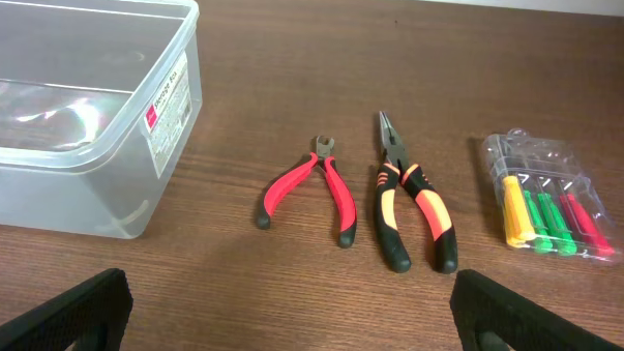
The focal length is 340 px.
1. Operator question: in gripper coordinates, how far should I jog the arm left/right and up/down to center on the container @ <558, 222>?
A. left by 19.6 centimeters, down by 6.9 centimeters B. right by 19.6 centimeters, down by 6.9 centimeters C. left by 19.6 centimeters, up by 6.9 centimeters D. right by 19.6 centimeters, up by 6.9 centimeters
B.
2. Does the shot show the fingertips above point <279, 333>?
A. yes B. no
A.
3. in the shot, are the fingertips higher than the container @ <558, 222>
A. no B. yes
A.
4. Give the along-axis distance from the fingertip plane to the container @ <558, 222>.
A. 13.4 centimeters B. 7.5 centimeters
A.
